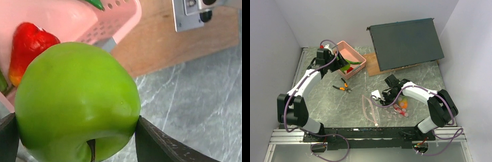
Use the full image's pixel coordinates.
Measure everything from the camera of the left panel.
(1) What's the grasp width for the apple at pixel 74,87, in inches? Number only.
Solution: 2.8
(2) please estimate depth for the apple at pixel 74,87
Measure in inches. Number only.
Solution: 4.5
